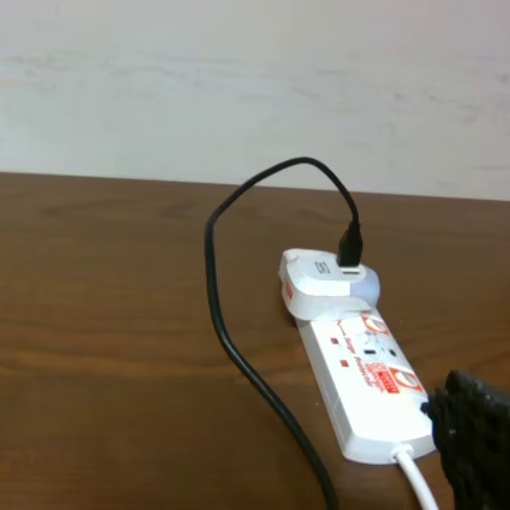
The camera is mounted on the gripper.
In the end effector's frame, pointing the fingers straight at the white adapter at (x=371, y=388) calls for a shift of 11.2 centimetres to the right and 13.0 centimetres down.
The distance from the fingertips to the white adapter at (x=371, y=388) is 23.4 centimetres.
